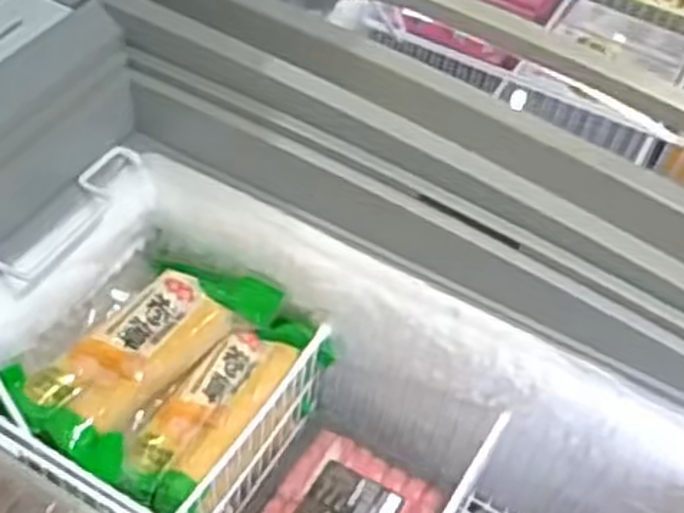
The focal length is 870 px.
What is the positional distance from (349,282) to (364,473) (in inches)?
8.23

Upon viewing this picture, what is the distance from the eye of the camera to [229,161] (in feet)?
2.650

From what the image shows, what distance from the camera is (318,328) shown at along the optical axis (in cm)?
84.8

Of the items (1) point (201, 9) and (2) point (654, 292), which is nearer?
(2) point (654, 292)

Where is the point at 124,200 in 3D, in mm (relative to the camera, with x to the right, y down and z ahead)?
(-203, -52, 817)

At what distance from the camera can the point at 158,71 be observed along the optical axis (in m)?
0.807

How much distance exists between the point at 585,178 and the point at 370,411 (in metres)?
0.327

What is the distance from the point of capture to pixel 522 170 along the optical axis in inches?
28.82

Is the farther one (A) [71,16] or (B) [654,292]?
(A) [71,16]

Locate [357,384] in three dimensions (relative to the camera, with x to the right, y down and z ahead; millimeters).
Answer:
(16, 133, 898)

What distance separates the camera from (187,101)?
80.4cm

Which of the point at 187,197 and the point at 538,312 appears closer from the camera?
the point at 538,312

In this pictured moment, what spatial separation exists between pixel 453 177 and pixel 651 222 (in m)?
0.164

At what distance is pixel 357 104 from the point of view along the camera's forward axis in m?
0.749

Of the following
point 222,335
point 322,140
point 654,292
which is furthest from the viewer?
point 222,335

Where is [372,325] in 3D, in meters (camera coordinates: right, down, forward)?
(0.029, 0.065, 0.814)

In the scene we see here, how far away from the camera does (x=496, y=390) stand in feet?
2.579

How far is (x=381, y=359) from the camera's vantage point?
0.852 m

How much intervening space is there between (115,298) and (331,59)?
0.310 metres

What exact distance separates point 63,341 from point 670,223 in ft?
1.804

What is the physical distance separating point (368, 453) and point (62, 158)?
41.6 centimetres

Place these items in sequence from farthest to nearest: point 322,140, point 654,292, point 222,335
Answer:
point 222,335
point 322,140
point 654,292

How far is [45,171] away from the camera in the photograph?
2.644ft
